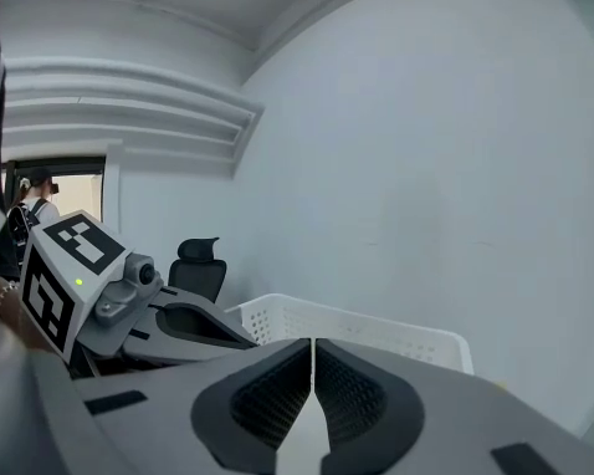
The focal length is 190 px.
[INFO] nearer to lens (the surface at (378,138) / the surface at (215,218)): surface at (378,138)
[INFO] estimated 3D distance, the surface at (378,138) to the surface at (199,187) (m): 1.38
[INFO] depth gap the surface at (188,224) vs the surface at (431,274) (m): 0.84
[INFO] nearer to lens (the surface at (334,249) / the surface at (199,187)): surface at (334,249)
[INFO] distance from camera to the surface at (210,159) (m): 1.51
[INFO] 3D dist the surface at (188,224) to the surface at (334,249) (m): 1.20
